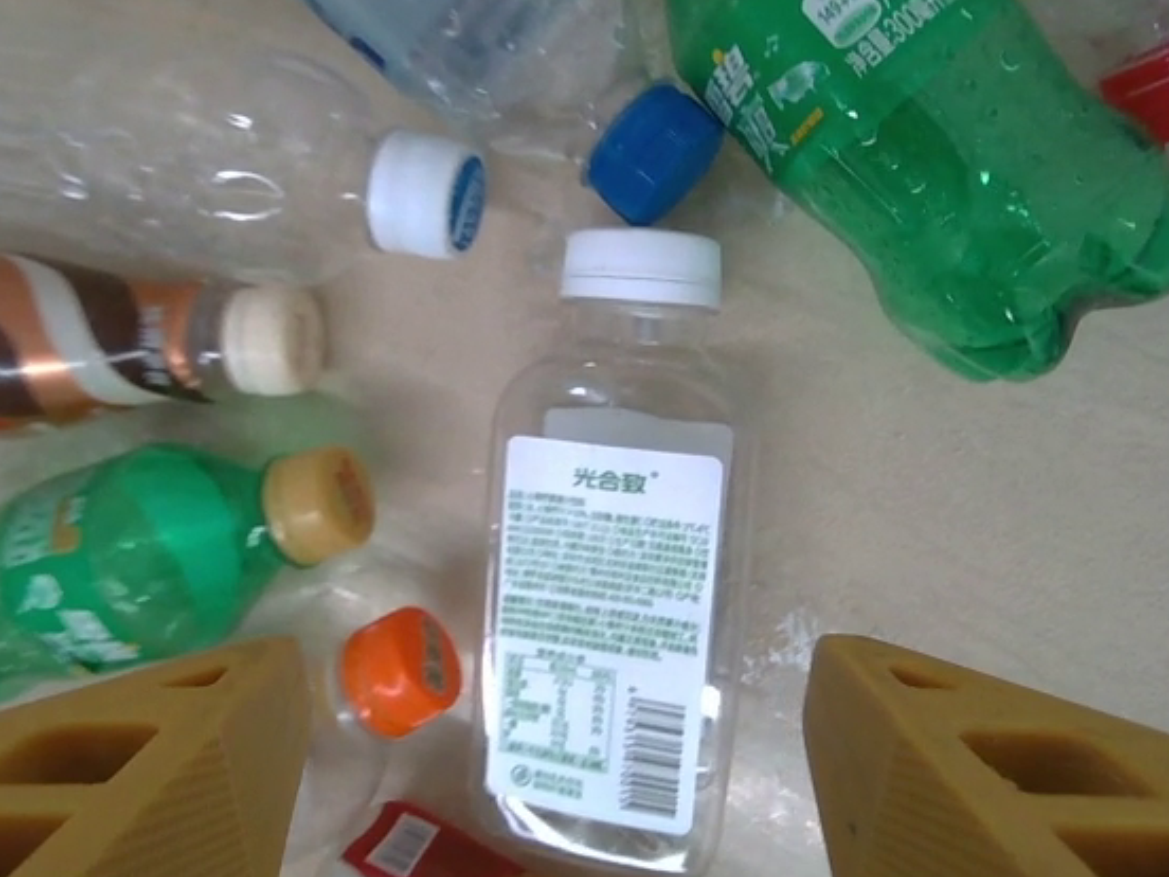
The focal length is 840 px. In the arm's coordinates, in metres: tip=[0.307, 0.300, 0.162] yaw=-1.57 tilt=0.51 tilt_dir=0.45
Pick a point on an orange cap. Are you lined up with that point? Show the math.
Orange cap: at (403, 670)
Going straight down, the gripper lands at: (667, 515)
Gap right in the picture: about -0.067 m
Gap up in the picture: about -0.042 m
Picture right, in the arm's axes = (cos(yaw), sin(yaw)) = (cos(-1.57), sin(-1.57)) = (0.001, -1.000)
Picture up, in the arm's axes = (-sin(yaw), cos(yaw)) = (1.000, 0.001)
Move = gap right * picture right + gap up * picture up = -0.067 * (0.001, -1.000) + (-0.042) * (1.000, 0.001) = (-0.042, 0.067) m
Target = tip + move = (0.307, 0.300) + (-0.042, 0.067) = (0.265, 0.367) m
Distance to move = sqrt((-0.042)^2 + 0.067^2) = 0.079 m
Lined up (within 0.02 m)? 0.079 >= 0.02, so no
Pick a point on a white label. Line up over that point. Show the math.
White label: at (610, 655)
Going straight down, the gripper lands at: (667, 515)
Gap right in the picture: about -0.013 m
Gap up in the picture: about -0.035 m
Picture right, in the arm's axes = (cos(yaw), sin(yaw)) = (cos(-1.57), sin(-1.57)) = (0.001, -1.000)
Picture up, in the arm's axes = (-sin(yaw), cos(yaw)) = (1.000, 0.001)
Move = gap right * picture right + gap up * picture up = -0.013 * (0.001, -1.000) + (-0.035) * (1.000, 0.001) = (-0.035, 0.013) m
Target = tip + move = (0.307, 0.300) + (-0.035, 0.013) = (0.272, 0.313) m
Distance to move = sqrt((-0.035)^2 + 0.013^2) = 0.037 m
Lined up already (within 0.02 m)? 0.037 >= 0.02, so no
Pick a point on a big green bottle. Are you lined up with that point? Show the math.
Big green bottle: at (939, 126)
Going straight down, the gripper lands at: (667, 515)
Gap right in the picture: about 0.056 m
Gap up in the picture: about 0.082 m
Picture right, in the arm's axes = (cos(yaw), sin(yaw)) = (cos(-1.57), sin(-1.57)) = (0.001, -1.000)
Picture up, in the arm's axes = (-sin(yaw), cos(yaw)) = (1.000, 0.001)
Move = gap right * picture right + gap up * picture up = 0.056 * (0.001, -1.000) + 0.082 * (1.000, 0.001) = (0.082, -0.056) m
Target = tip + move = (0.307, 0.300) + (0.082, -0.056) = (0.389, 0.244) m
Distance to move = sqrt(0.082^2 + (-0.056)^2) = 0.099 m
Lined up (within 0.02 m)? 0.099 >= 0.02, so no
